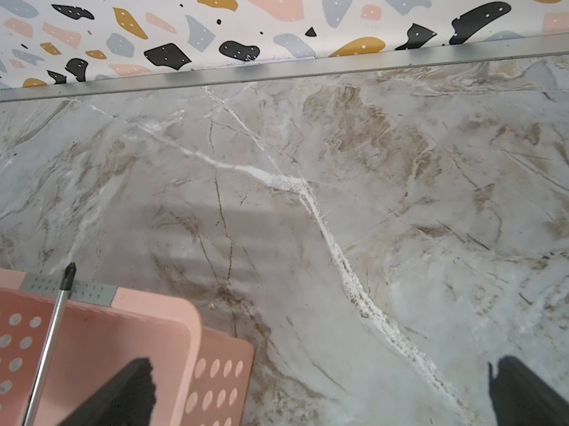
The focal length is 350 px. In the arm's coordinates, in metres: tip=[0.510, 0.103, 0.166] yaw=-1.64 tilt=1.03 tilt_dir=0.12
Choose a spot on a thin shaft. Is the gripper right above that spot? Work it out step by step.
Thin shaft: pixel (29, 416)
Going straight down, the gripper lands at: (389, 385)
Error right in the picture ≈ -0.195 m
Error up in the picture ≈ -0.013 m
Picture right, in the arm's axes = (cos(yaw), sin(yaw)) = (cos(-1.64), sin(-1.64)) = (-0.069, -0.998)
Picture up, in the arm's axes = (-sin(yaw), cos(yaw)) = (0.998, -0.069)
Move = error right × picture right + error up × picture up = -0.195 × (-0.069, -0.998) + (-0.013) × (0.998, -0.069) = (0.000, 0.196) m
Goal = tip + move = (0.510, 0.103) + (0.000, 0.196) = (0.510, 0.299) m
Distance to move = √(0.000² + 0.196²) = 0.196 m
Lined up (within 0.02 m)? 0.196 ≥ 0.02, so no
